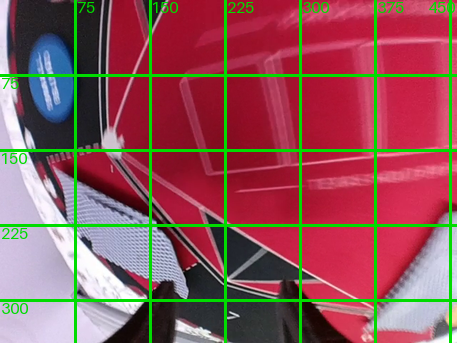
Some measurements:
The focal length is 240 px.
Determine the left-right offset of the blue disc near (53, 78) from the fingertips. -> left by 0.10 m
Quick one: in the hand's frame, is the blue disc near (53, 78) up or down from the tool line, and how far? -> up by 0.09 m
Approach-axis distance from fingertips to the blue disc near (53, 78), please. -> ~0.06 m
